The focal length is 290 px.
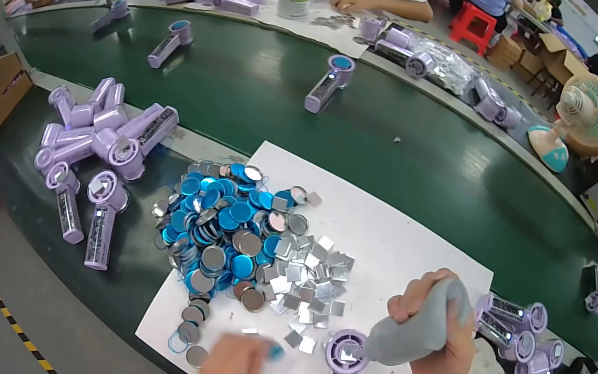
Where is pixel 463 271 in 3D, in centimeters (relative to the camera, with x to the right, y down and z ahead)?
(28.1, 13.1, 41.3)

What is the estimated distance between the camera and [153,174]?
45.1 centimetres

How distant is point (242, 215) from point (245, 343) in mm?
176

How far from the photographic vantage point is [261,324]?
0.354 metres

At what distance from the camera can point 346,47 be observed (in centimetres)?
67.5

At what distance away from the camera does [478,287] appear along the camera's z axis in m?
0.403

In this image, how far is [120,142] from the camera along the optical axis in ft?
1.326

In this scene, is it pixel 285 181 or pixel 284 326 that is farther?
pixel 285 181

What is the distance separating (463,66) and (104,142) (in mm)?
872

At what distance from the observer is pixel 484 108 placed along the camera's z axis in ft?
2.037

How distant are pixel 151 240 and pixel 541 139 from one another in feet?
3.255

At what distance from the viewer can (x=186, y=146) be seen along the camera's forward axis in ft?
1.556

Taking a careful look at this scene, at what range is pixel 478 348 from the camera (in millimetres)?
348

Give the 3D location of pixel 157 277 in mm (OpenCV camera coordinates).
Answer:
(-208, 125, 370)

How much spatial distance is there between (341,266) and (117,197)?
37.0 centimetres

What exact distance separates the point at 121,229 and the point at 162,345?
0.653 ft

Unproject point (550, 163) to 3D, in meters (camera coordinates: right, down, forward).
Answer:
(0.726, -0.110, 0.598)

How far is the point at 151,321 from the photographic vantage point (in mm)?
332

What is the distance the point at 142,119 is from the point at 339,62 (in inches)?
15.75
